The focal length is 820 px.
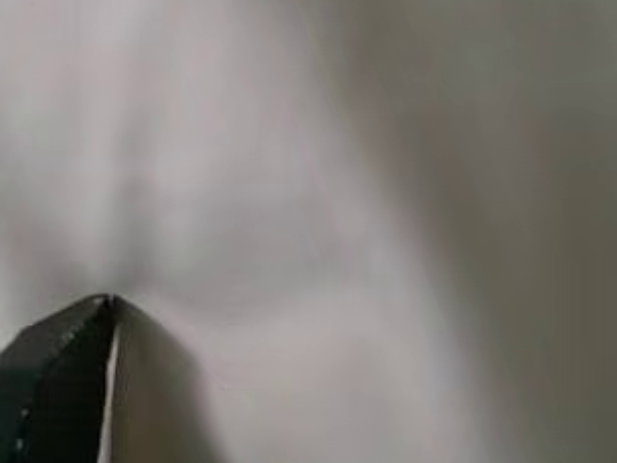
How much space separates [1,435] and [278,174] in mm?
37

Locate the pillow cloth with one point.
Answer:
(350, 45)

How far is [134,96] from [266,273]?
0.081 feet

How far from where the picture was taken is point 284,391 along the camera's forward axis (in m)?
0.086

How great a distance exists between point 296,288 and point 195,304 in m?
0.018

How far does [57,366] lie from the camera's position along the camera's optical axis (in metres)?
0.090

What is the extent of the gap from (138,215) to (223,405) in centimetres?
2.5

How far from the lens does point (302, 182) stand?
75mm

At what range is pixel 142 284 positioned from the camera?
0.101 metres

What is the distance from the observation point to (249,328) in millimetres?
88

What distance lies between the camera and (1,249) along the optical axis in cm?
10.5

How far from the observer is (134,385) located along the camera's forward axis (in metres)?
0.102

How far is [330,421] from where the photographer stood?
0.268 feet

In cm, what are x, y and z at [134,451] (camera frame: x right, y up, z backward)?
(-2.2, -2.7, -10.2)

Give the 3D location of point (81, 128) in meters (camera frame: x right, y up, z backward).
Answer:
(-0.026, 0.012, -0.095)
